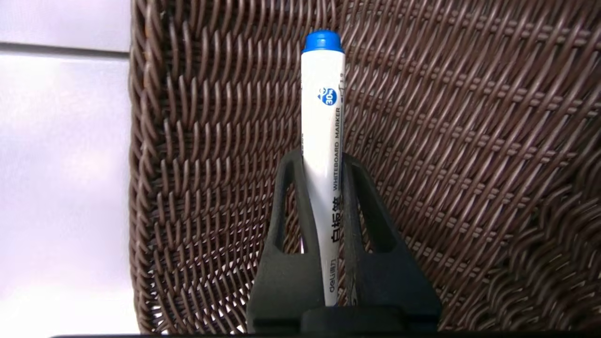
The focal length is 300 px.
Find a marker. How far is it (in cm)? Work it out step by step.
Location: (323, 140)
Endpoints: (304, 168), (340, 168)
Size in pixels = 340 − 304 = 36 px
Physical size ≈ 1.5 cm
Distance from the camera = focal length × physical size / size in pixels = 300 × 1.5 / 36 = 12.5 cm
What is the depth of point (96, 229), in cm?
15.4
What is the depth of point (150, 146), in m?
0.134
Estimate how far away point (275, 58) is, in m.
0.156
